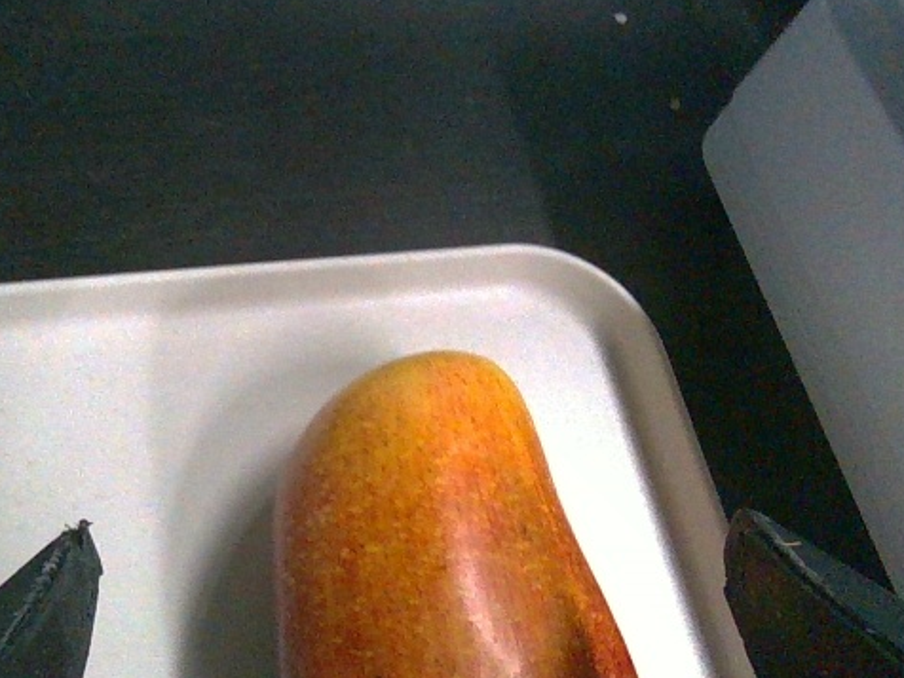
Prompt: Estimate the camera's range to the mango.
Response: 11.4 centimetres.

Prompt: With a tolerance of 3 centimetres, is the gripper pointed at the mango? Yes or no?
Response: Yes.

